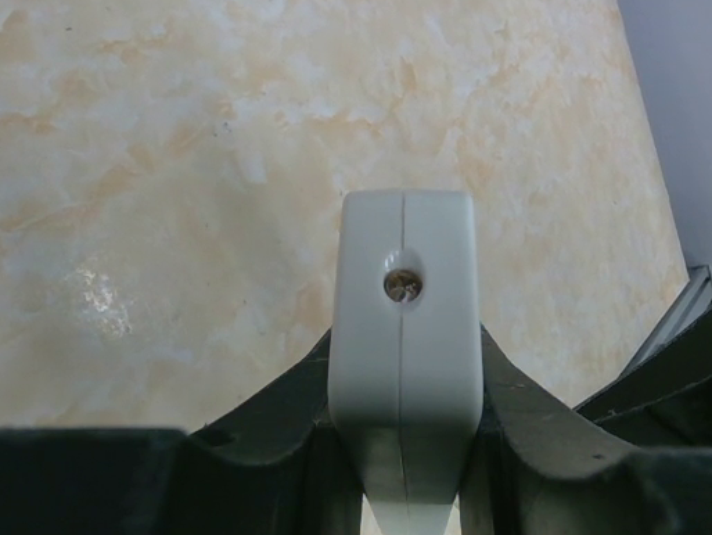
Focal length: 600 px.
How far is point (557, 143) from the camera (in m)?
0.501
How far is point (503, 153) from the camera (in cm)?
43.0
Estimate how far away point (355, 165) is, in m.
0.314
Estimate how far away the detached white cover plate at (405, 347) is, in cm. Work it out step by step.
Actual size ≈ 2.1 cm
Edge pixels: (330, 365), (479, 365)
Size in the image = 479 − 330 = 149 px
Distance = focal length × actual size ÷ size in the image = 600 × 2.1 ÷ 149 = 8.5 cm
